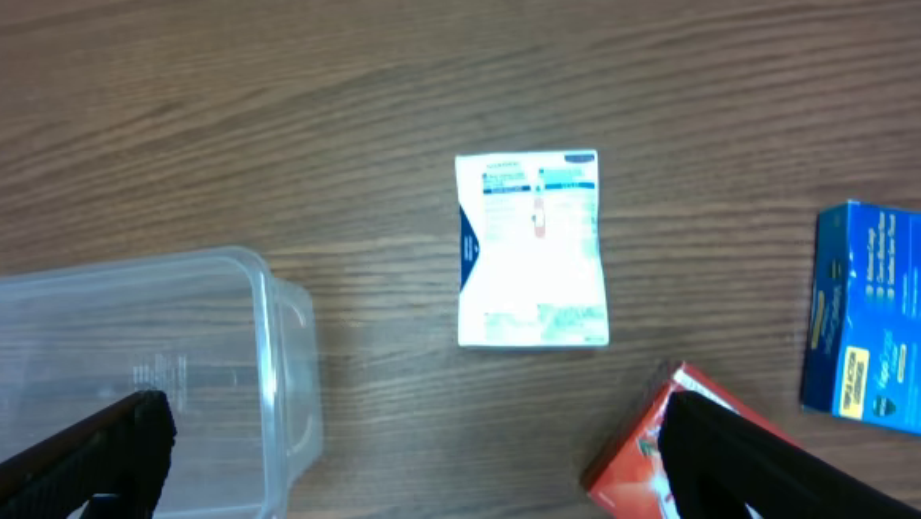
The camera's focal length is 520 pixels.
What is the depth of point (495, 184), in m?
0.295
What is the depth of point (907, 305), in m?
0.260
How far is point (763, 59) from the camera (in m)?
0.323
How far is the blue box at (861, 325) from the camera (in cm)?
26.7
